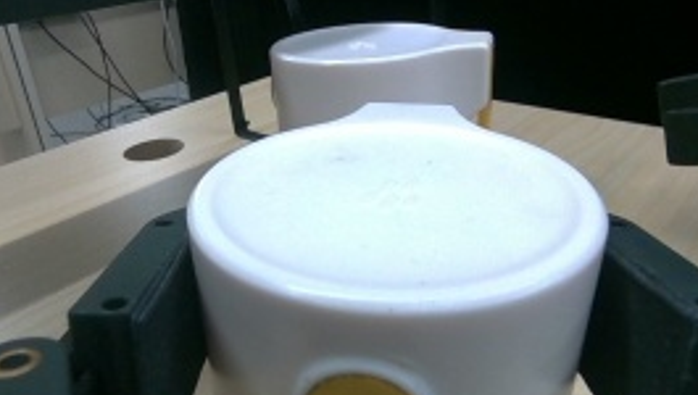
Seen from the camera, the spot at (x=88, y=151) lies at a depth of fifty-two centimetres.
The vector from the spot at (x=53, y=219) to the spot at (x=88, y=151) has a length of thirteen centimetres.
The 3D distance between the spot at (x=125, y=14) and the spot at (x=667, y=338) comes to one hundred fifty-nine centimetres.
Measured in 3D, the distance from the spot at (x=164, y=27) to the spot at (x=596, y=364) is one hundred sixty-four centimetres.
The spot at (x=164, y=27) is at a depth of one hundred fifty-five centimetres.
